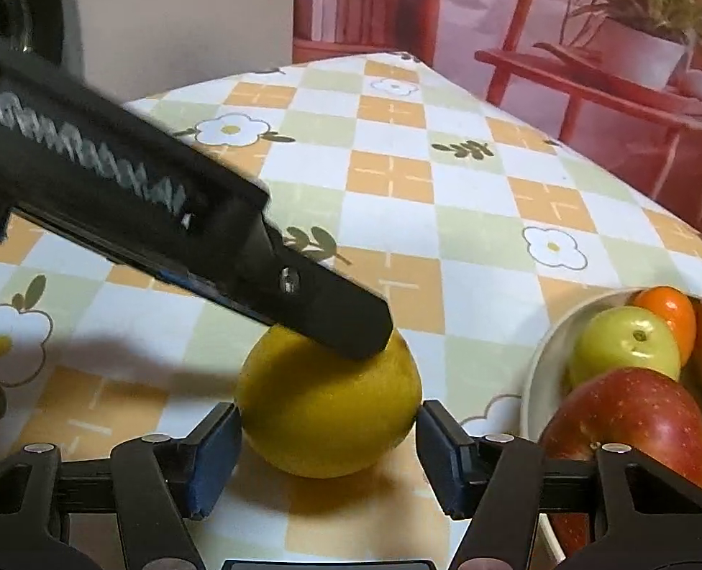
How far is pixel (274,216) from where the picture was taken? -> about 11.8 inches
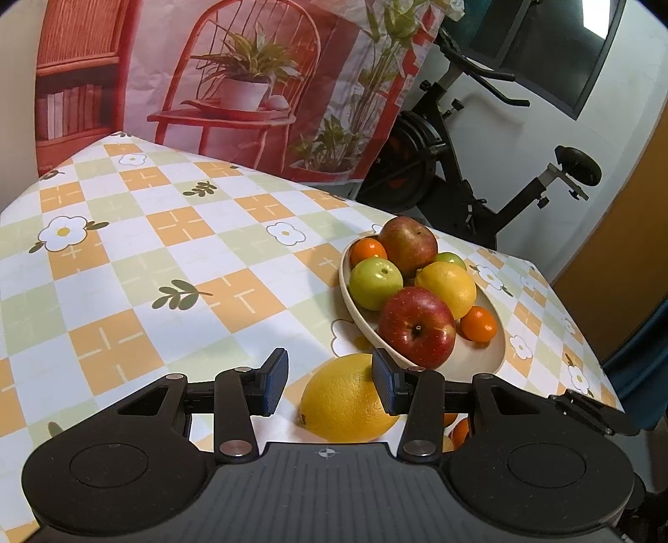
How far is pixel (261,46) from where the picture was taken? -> about 24.0 inches
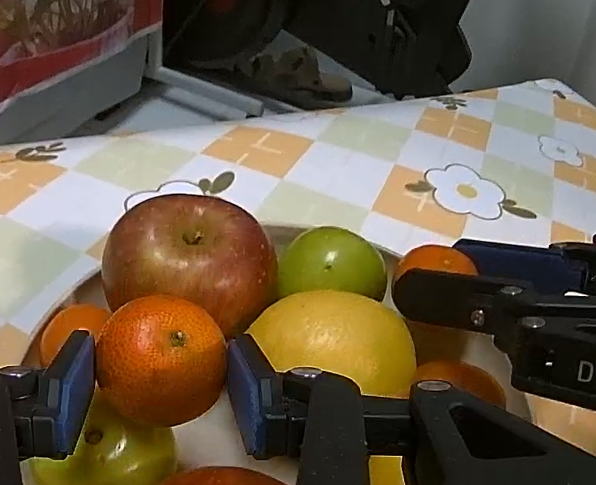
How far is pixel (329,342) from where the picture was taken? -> about 7.4 inches
